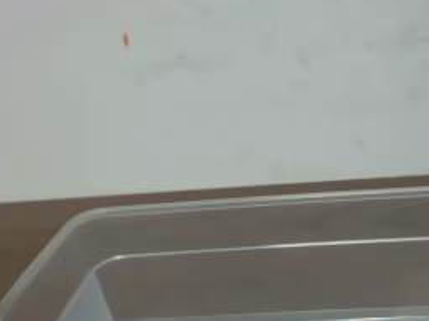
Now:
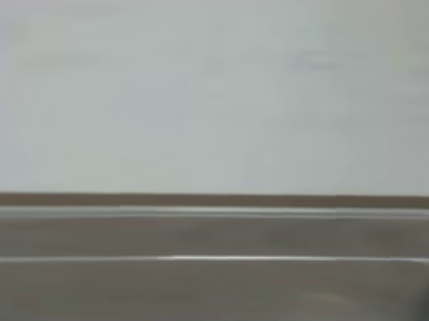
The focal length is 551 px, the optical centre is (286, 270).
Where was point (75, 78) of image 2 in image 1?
[187, 79]
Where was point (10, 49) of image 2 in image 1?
[128, 59]
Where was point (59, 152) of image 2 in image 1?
[177, 152]
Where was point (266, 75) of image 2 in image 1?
[371, 54]
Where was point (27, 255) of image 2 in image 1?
[155, 251]
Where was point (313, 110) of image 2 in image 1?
[422, 85]
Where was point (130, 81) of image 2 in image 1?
[238, 77]
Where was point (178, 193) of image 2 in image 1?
[289, 182]
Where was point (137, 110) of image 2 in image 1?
[246, 104]
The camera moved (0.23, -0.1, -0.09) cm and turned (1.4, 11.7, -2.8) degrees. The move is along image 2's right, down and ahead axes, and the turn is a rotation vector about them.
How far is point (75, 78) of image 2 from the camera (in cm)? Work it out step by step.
Match in image 1: (187, 79)
Lens distortion: small
Without the rotation = (187, 79) rotated by (-1.4, -11.7, 2.8) degrees = (76, 76)
Disparity in y = 76 − 78 = -2 px, too small to triangulate
Depth ≈ 53.5 cm
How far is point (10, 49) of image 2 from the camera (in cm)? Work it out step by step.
Match in image 1: (128, 59)
Lens distortion: small
Without the rotation = (128, 59) rotated by (-1.4, -11.7, 2.8) degrees = (10, 47)
Disparity in y = 47 − 49 = -2 px, too small to triangulate
Depth ≈ 51.5 cm
